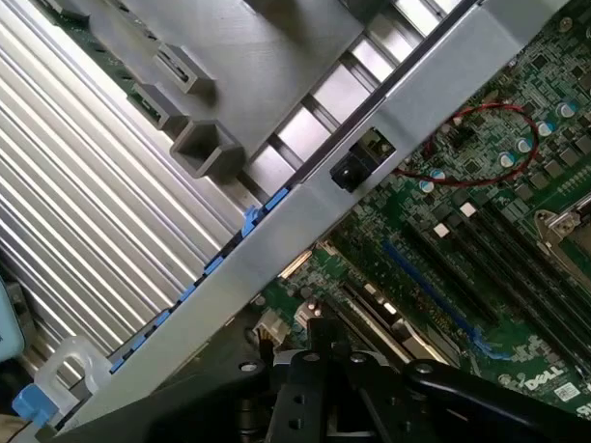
Using depth, how far is the surface at 12,213 from the surface at 57,191? Answer in a sentence.
I get 6.4 centimetres.
is the surface at 584,382 nearer to camera compared to the surface at 12,213
yes
Along the optical axis, what's the offset from the surface at 231,390 to the surface at 157,272? Tell me briefly.
Roughly 26.3 centimetres farther from the camera.
Need to know the nearer one: the surface at 343,249 or the surface at 64,253. Answer in a sentence.
I'd say the surface at 343,249.
How far is it from the surface at 64,253 over to the surface at 231,390? Tell me briefly.
Somewhere around 35.5 centimetres.
what is distance of the surface at 57,191 to the camera
Answer in a sentence.
The surface at 57,191 sits about 35.9 centimetres away.
Between the surface at 157,272 and the surface at 584,382, how far is it? Tell me briefly.
About 35.0 centimetres.
